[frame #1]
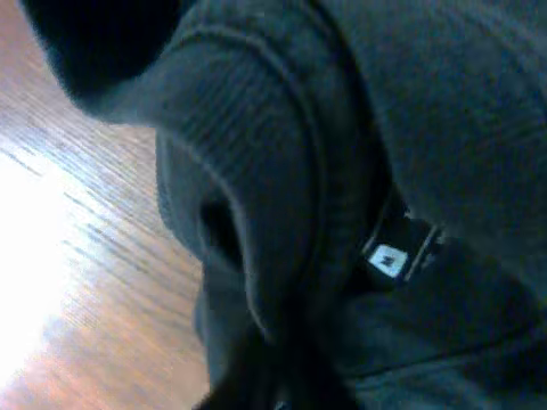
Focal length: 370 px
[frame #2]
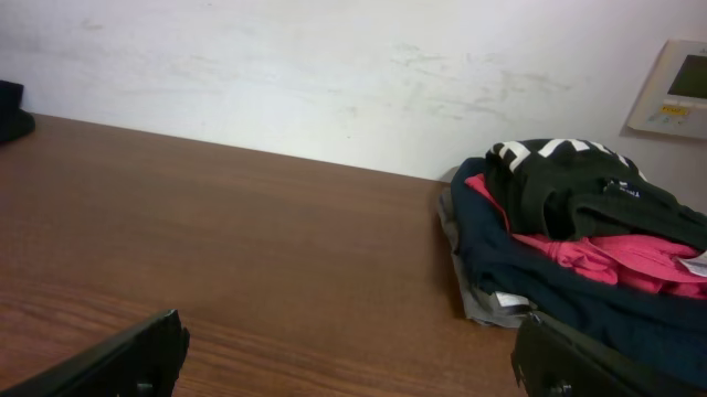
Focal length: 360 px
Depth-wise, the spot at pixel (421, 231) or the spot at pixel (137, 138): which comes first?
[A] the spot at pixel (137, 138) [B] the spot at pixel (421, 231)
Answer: B
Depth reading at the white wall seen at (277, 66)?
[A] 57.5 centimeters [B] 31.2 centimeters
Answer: A
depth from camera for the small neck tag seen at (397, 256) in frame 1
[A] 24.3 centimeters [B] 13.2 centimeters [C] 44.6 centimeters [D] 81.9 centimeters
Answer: B
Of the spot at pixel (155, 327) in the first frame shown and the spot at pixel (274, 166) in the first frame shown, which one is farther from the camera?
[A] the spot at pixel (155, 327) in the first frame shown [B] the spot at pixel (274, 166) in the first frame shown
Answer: A
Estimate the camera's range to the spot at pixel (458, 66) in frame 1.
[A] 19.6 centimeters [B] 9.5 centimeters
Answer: B
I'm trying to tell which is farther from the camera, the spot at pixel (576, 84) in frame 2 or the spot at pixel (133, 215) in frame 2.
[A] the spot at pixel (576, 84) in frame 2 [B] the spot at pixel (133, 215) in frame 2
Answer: A
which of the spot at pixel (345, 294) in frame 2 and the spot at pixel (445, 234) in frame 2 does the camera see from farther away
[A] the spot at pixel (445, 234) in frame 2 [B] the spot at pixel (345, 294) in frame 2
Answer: A
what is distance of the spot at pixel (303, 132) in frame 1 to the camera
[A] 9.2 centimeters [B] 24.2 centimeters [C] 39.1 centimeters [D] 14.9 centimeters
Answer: A
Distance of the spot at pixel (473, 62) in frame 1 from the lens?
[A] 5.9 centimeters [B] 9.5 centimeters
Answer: B
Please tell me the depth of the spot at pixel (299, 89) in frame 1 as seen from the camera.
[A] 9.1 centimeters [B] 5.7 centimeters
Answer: A
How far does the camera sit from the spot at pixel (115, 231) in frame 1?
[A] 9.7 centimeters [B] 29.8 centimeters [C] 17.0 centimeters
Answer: C
